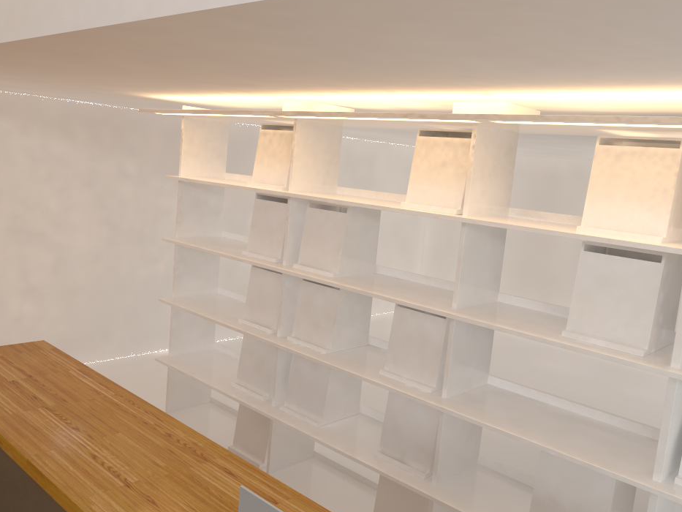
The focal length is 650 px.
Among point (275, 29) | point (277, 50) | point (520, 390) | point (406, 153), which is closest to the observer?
point (275, 29)

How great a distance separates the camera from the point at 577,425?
2.19 metres

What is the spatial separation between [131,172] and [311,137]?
2229 millimetres

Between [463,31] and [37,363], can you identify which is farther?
[37,363]

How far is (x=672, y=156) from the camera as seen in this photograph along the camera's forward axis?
1.84 m

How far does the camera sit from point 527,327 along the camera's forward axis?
2.11m

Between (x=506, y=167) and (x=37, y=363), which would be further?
(x=37, y=363)

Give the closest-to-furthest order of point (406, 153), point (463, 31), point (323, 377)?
point (463, 31)
point (323, 377)
point (406, 153)

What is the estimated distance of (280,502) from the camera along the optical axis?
6.02ft

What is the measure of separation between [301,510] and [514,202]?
17.4 feet

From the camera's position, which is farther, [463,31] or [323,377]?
[323,377]

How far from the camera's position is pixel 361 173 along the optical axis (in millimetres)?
6437

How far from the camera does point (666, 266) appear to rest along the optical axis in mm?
1886

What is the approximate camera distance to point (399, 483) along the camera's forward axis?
2.39 metres

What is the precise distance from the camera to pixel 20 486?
203 cm

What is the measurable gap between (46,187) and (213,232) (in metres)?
1.38

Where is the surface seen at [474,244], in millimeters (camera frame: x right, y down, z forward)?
(476, -40, 2310)

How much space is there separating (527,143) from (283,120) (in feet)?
7.35

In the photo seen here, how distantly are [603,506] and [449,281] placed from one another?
992 mm

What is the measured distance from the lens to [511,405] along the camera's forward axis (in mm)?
2324

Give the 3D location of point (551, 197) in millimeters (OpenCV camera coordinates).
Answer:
(2055, -568, 6339)

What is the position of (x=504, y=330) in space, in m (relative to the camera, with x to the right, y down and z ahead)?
(0.52, 0.24, 2.07)

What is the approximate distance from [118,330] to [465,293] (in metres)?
3.24
